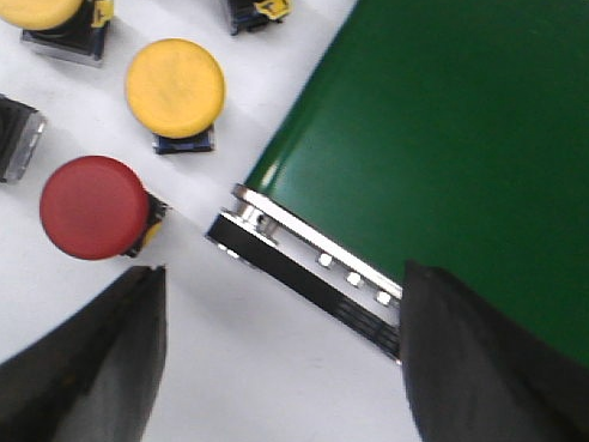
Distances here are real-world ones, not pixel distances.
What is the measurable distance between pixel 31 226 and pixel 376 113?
173mm

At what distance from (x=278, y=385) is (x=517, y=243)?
13.5cm

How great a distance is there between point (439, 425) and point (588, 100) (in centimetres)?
19.6

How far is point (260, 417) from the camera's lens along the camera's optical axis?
299mm

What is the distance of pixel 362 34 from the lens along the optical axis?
23.7 centimetres

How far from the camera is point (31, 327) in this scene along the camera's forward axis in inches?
11.19

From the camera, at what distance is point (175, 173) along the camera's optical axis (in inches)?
11.54

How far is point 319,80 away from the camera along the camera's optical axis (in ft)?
0.779

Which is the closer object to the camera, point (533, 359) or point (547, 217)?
point (533, 359)

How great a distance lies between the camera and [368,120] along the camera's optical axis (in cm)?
23.6

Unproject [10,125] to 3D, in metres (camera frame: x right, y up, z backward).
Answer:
(-0.121, 0.041, -0.247)

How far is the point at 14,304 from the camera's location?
11.14 inches

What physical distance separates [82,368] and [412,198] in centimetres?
17.7

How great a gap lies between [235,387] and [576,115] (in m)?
0.201

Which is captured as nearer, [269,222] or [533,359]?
[533,359]

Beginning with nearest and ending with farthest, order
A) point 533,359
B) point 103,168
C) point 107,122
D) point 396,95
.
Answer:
point 533,359
point 103,168
point 396,95
point 107,122

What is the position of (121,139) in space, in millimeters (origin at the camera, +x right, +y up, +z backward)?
(-86, 41, -290)

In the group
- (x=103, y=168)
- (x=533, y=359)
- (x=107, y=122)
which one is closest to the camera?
(x=533, y=359)

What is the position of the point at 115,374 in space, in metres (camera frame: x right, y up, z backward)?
(-0.027, -0.023, -0.092)

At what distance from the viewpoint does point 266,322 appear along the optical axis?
11.80 inches

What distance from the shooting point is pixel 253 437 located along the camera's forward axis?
0.981 ft

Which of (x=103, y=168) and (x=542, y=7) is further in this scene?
(x=542, y=7)

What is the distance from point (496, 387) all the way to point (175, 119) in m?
0.166
